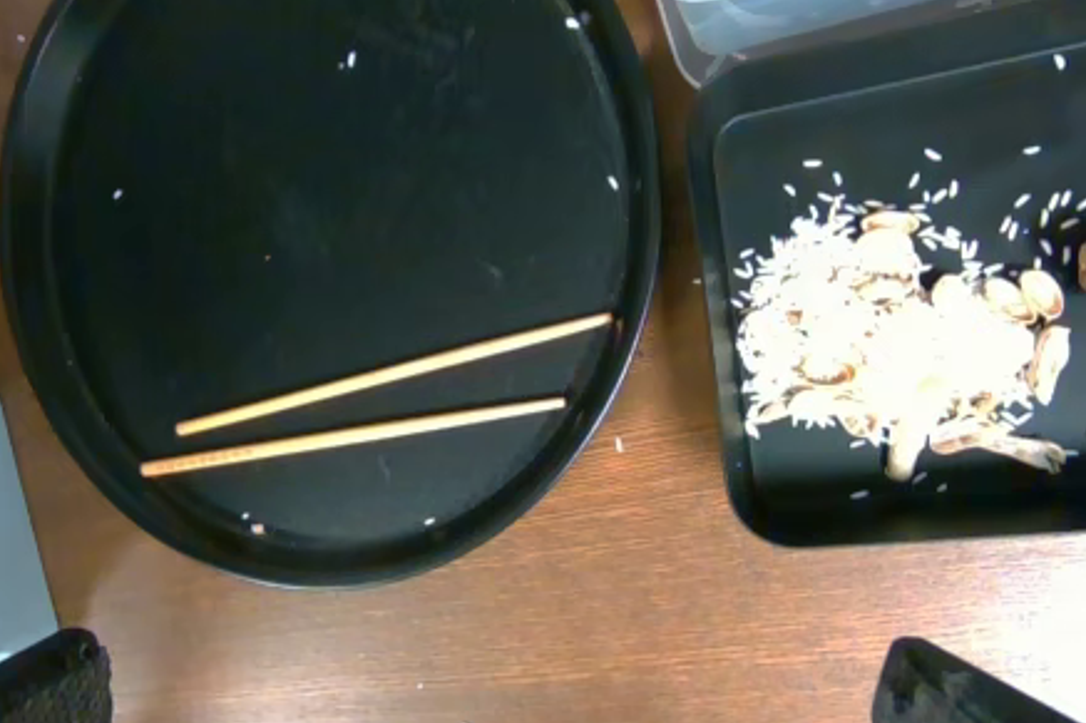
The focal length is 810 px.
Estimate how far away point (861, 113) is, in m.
0.328
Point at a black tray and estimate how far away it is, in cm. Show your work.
Pixel: (955, 85)
Endpoints: (986, 16), (1015, 530)
Span in the image = sqrt((1015 - 986)^2 + (530 - 16)^2) = 515 px
Actual span ≈ 19.8 cm
Depth = focal length * actual span / span in the image = 810 * 19.8 / 515 = 31.1 cm
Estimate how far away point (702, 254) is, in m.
0.341
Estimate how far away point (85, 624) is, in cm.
47.4
